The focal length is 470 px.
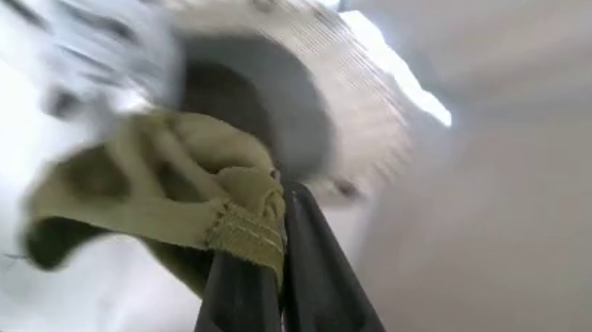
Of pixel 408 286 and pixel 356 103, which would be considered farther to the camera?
pixel 408 286

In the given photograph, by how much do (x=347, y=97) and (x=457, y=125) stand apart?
0.69m

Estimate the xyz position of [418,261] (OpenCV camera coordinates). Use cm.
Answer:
(31.7, 25.4, 127.4)

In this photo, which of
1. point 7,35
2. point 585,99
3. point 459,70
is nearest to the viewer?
point 7,35

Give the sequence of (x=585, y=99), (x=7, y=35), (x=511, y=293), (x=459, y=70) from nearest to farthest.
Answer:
(x=7, y=35) < (x=511, y=293) < (x=585, y=99) < (x=459, y=70)

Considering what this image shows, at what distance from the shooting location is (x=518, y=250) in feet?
3.77

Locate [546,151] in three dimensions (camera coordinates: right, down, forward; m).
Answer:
(0.621, -0.033, 1.275)

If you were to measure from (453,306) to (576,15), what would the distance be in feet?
2.60

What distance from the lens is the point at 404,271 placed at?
128.0cm

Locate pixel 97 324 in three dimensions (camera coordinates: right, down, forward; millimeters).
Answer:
(-416, 332, 912)

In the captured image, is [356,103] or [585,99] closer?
[356,103]

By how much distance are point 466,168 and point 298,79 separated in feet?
2.12

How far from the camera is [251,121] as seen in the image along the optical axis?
1.07m

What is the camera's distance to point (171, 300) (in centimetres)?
102.8

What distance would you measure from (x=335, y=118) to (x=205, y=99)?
0.966ft

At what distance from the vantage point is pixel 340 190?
0.75m

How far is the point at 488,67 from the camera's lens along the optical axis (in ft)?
5.03

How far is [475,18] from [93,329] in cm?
127.8

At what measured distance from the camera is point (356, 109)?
94.0 cm

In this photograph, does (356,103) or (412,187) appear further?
(412,187)

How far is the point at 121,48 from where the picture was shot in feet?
1.64

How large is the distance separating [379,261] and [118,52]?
1.02m

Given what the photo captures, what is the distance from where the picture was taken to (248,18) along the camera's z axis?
2.571 feet
